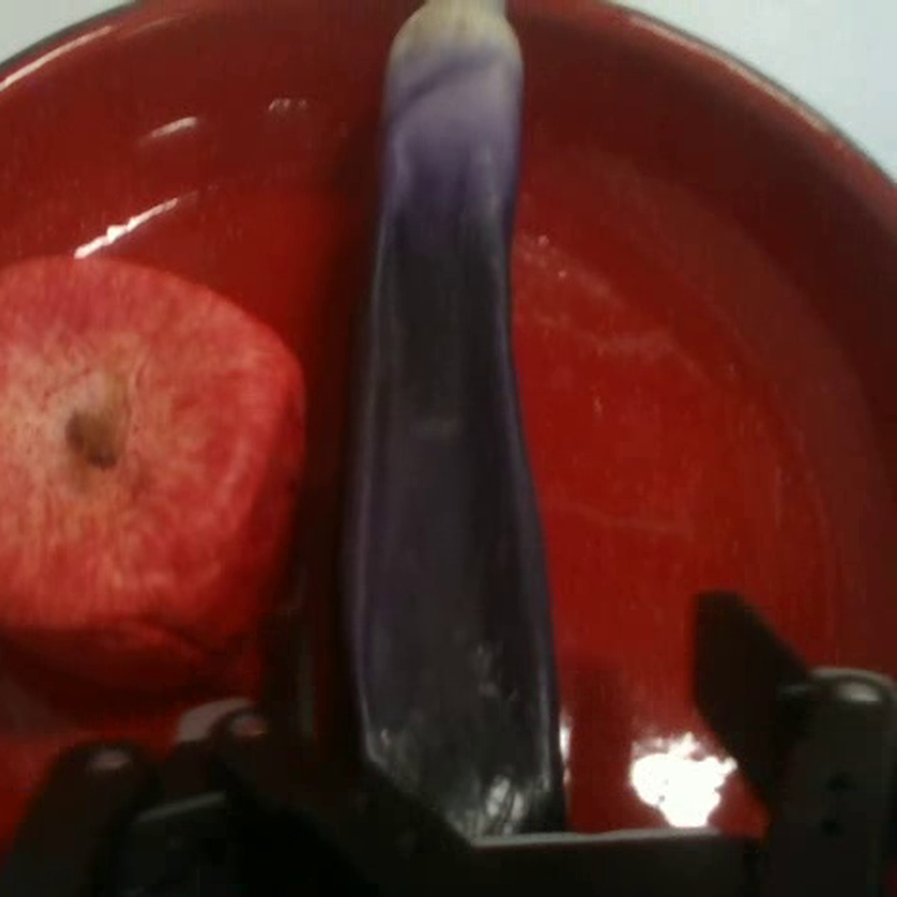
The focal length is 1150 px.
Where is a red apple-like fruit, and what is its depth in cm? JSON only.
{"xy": [90, 488], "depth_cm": 18.0}
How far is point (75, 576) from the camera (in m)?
0.175
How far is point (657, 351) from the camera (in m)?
0.260
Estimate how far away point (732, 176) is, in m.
0.262
